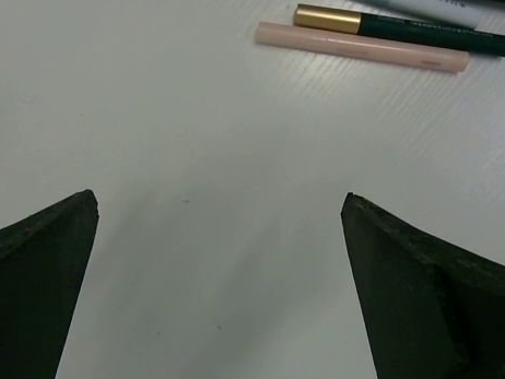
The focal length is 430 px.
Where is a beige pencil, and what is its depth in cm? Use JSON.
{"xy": [313, 39], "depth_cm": 26.7}
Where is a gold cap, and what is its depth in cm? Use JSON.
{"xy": [310, 16], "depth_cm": 26.4}
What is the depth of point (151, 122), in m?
0.291
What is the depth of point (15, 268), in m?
0.097
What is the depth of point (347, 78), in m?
0.274
